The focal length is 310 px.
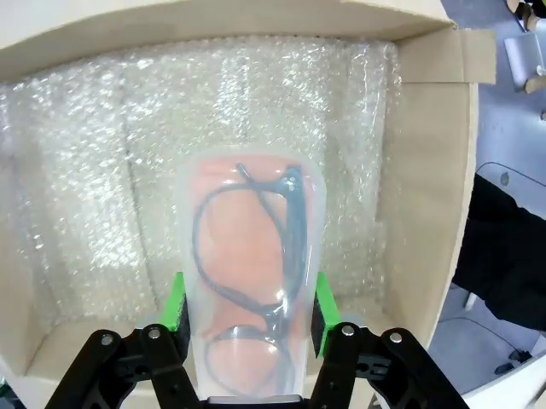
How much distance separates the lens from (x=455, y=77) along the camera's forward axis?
159 millimetres

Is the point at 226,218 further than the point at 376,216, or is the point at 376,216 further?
the point at 376,216

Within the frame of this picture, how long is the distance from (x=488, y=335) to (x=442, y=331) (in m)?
0.584

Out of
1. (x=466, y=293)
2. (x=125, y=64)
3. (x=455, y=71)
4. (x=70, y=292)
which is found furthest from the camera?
(x=466, y=293)

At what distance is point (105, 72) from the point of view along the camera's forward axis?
194mm

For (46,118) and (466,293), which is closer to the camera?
(46,118)

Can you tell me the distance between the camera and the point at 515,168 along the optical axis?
137.9 cm

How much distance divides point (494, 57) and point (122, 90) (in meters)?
0.253

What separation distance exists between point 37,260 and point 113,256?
0.084 meters

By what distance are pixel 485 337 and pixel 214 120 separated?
2438 millimetres

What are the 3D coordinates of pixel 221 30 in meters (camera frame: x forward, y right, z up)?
(0.180, -0.035, 0.120)

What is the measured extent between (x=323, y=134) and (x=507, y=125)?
5.435ft

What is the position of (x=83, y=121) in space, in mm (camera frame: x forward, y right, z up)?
(208, -153, 71)

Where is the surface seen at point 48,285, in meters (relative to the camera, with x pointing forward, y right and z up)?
(0.242, -0.223, -0.075)

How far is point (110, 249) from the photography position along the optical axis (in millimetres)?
247

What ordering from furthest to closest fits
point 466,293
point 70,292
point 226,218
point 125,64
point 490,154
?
point 466,293
point 490,154
point 70,292
point 125,64
point 226,218

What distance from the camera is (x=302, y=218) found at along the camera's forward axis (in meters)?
0.119

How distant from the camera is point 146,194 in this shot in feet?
0.777

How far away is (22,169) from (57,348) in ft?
0.561

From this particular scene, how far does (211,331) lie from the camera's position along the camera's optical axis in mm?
127

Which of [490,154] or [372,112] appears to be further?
[490,154]

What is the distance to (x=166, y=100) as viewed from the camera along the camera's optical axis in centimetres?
21.5

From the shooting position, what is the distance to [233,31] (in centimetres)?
18.7
